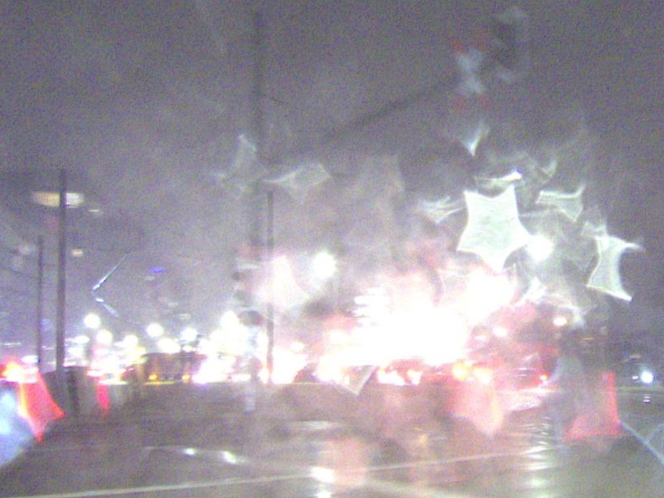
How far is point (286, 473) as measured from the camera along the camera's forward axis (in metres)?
9.33

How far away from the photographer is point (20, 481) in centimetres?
907

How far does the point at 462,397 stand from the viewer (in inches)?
914

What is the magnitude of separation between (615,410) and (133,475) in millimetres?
13754

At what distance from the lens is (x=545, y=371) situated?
56.4 m

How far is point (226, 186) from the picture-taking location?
1781 centimetres

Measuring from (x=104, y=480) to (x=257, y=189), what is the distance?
995 cm

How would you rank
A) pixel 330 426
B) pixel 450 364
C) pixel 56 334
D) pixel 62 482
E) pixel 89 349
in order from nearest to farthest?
pixel 62 482
pixel 330 426
pixel 56 334
pixel 450 364
pixel 89 349

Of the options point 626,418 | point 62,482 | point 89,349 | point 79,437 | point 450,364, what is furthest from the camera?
point 89,349

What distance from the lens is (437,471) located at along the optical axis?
31.6 feet

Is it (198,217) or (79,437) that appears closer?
(79,437)

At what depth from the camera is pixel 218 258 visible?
705 inches

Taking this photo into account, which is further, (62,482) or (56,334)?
(56,334)

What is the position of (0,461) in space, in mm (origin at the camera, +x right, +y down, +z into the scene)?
(-4220, 2639, 10602)

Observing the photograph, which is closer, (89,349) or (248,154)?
(248,154)

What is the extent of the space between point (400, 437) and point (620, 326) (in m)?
40.9

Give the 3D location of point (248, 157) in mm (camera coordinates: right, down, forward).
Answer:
(-1782, -1898, 18232)

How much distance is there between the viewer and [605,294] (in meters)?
50.6

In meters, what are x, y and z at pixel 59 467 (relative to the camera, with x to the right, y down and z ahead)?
(-3.29, 2.56, 9.98)

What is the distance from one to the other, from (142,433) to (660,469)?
26.7ft

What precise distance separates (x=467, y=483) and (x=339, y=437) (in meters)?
4.54

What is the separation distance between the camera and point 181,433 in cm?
1354

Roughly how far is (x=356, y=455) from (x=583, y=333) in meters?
42.9
